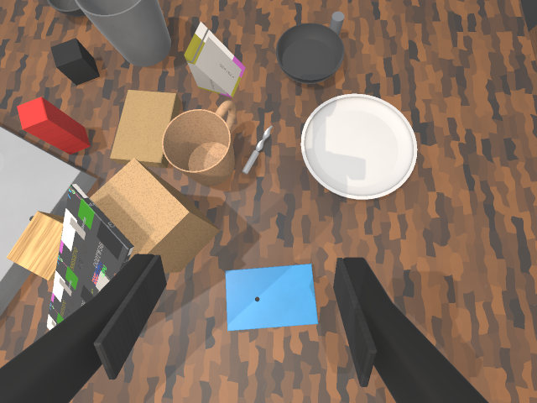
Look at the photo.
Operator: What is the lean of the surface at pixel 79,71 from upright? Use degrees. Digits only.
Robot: 0
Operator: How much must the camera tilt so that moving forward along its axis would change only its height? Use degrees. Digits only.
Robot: 14
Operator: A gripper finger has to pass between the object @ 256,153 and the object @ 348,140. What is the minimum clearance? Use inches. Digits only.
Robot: 1.6
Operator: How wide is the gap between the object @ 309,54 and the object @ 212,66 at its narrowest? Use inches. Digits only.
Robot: 1.8
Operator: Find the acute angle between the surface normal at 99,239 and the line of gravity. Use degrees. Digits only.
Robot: 40
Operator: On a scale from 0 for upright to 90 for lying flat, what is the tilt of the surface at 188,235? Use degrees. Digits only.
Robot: 0
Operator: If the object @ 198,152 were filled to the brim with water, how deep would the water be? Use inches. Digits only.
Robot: 2.5
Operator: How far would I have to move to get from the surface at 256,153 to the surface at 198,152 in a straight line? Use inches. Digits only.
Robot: 3.0
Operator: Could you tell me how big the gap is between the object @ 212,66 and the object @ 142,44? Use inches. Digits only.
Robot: 2.3
